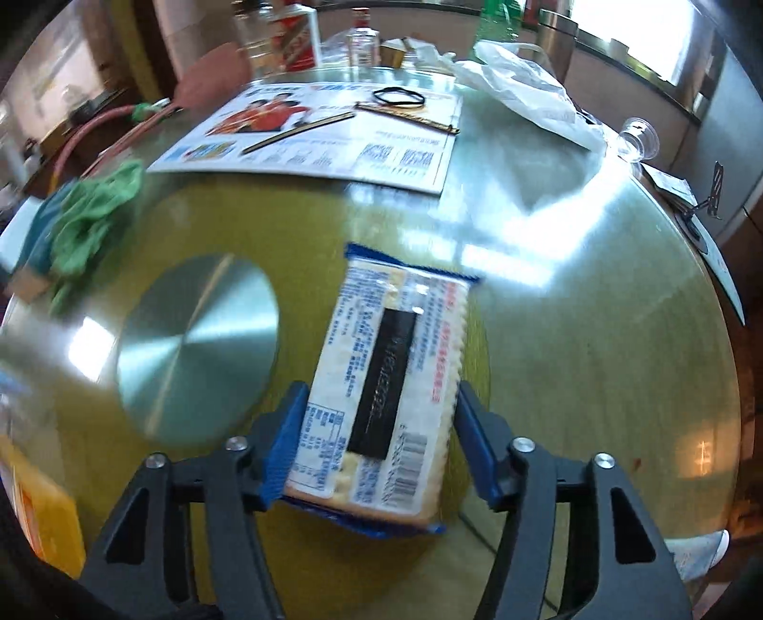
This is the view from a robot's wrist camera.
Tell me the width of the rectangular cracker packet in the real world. 5.2 centimeters.
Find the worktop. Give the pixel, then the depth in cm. 596,334, 15.0 centimeters
